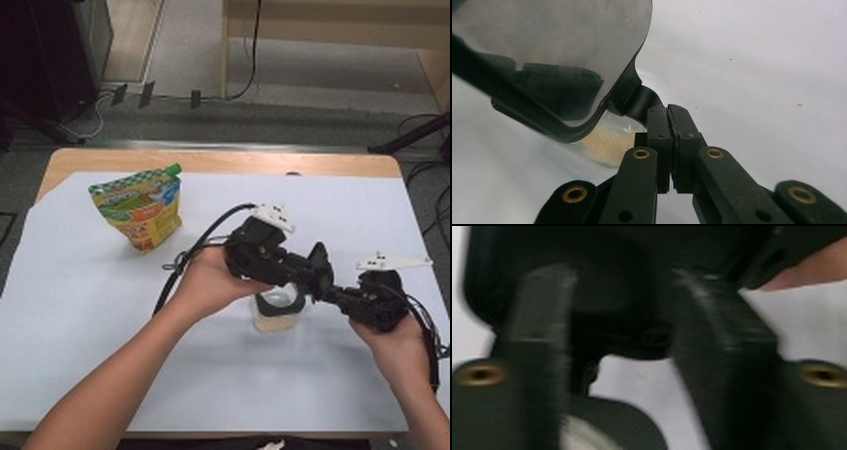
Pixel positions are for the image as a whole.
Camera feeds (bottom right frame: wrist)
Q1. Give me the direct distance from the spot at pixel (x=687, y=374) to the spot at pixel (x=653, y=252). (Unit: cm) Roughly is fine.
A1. Looks like 3 centimeters.

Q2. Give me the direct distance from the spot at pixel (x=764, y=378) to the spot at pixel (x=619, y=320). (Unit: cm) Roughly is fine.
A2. Looks like 5 centimeters.

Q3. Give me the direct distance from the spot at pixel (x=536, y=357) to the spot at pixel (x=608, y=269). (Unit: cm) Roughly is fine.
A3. Looks like 3 centimeters.

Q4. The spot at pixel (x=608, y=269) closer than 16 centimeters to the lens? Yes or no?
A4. yes

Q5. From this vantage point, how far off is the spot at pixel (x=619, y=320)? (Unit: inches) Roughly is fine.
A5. 5 inches from the camera.

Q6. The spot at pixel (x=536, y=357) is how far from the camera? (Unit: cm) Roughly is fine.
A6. About 8 centimeters.

